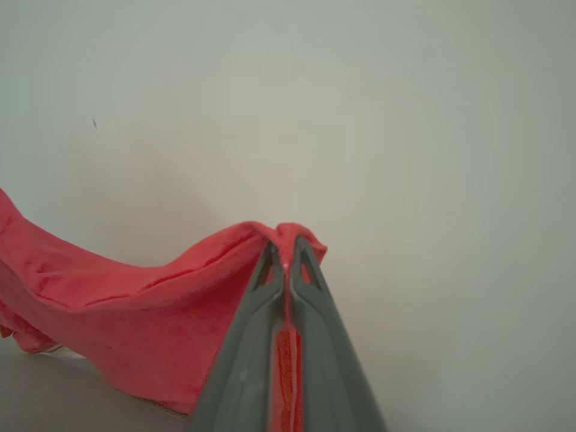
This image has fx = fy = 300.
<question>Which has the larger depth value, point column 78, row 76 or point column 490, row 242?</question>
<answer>Point column 78, row 76</answer>
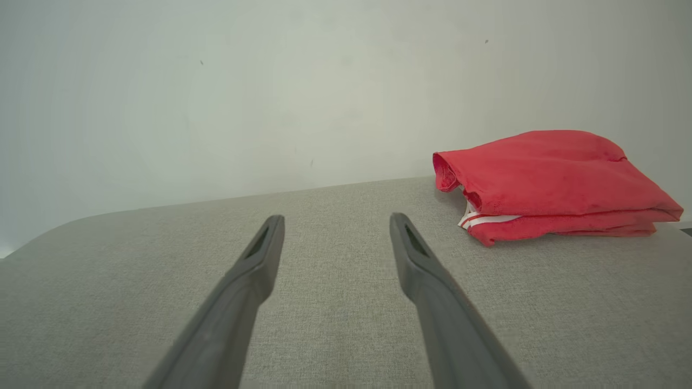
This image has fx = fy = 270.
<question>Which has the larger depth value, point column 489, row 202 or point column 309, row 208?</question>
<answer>Point column 309, row 208</answer>
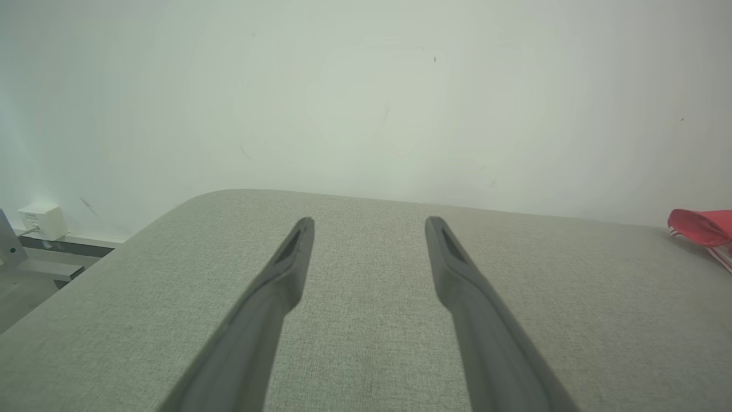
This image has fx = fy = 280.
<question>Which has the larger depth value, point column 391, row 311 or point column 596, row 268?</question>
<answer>Point column 596, row 268</answer>
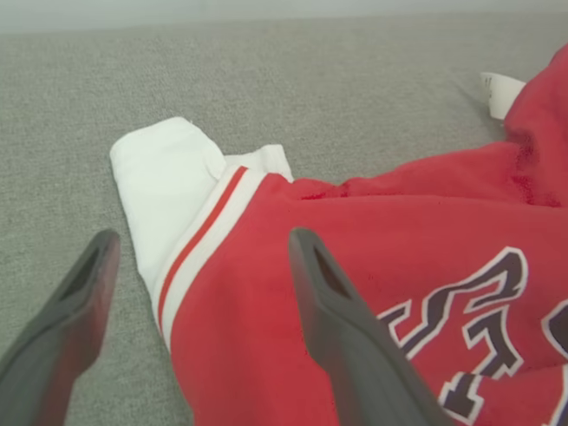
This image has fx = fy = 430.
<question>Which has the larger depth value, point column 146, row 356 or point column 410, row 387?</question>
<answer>Point column 146, row 356</answer>
